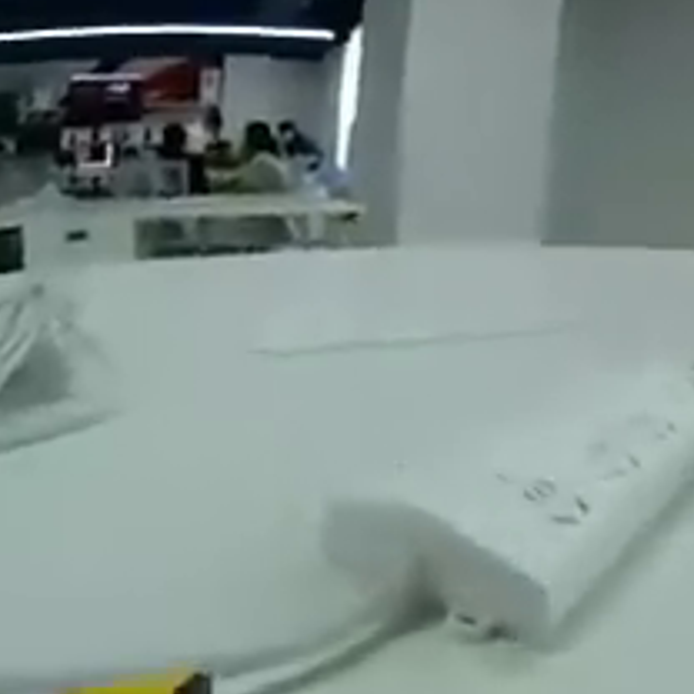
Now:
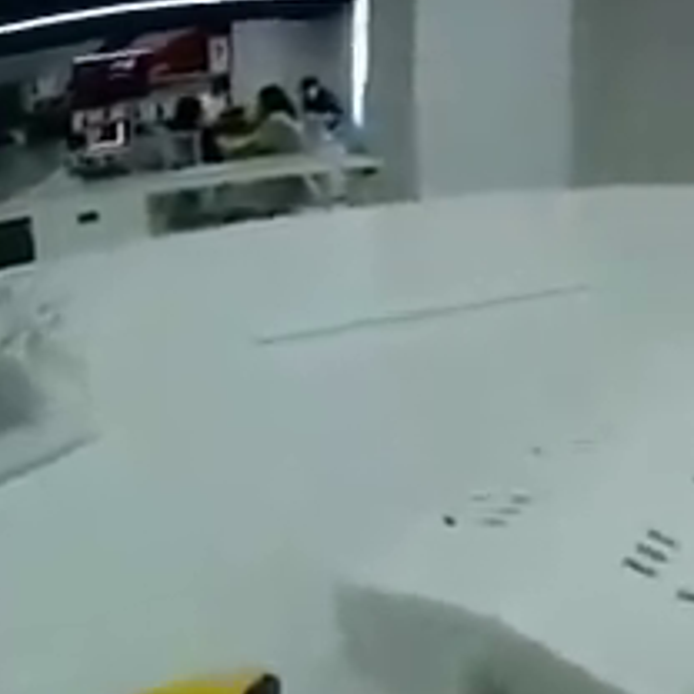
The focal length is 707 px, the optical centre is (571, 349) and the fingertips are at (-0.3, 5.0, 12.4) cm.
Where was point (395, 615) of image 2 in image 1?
[370, 517]
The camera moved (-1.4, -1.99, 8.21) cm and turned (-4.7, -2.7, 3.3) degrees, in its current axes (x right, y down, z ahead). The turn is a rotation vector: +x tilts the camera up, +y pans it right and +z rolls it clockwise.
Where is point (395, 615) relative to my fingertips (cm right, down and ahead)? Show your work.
Same point in image 1: (370, 517)
Lens distortion: significant, but it mostly cancels in the depth
Without the rotation = (370, 517) rotated by (4.7, 2.7, -3.3) degrees = (417, 465)
Shift in y = 465 - 615 = -150 px
Pixels from centre = 465 - 349 = 116 px
Depth = (focal length * move down - pixels from centre * move ahead) / shift = (707 * (-1.99) - 116 * 8.21) / (-150) = (-1406.93 - 952.36) / (-150) = -2359.29 / (-150) = 15.7 cm
Right of the camera ≈ -4.2 cm
Down from the camera ≈ 6.4 cm
Offset = (right, down, depth) - fingertips = (-4.2, 6.4, 15.7) - (-0.3, 5.0, 12.4) = (-3.9, 1.4, 3.3) cm
If I closed now, would that point be between the fingertips? no
